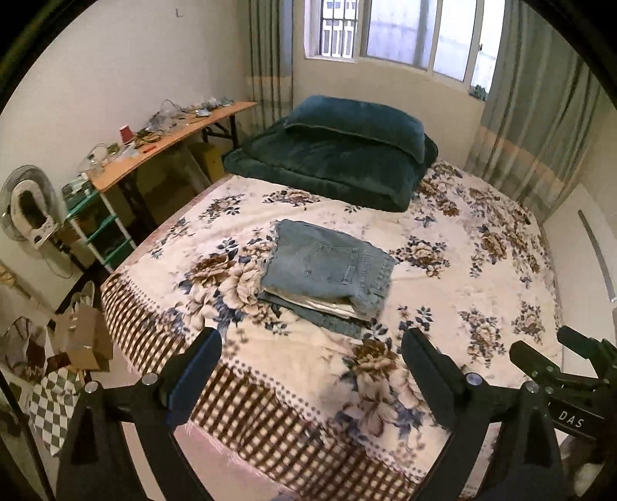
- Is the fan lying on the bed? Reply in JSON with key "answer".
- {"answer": "no"}
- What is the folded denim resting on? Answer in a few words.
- the floral bed cover
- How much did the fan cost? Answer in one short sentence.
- The photo can't show what the fan cost.
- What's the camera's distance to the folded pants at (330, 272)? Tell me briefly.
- Depth: 0.559 metres.
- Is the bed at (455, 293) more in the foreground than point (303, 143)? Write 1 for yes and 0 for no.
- 1
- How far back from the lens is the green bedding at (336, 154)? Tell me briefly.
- Maybe 0.941 metres.
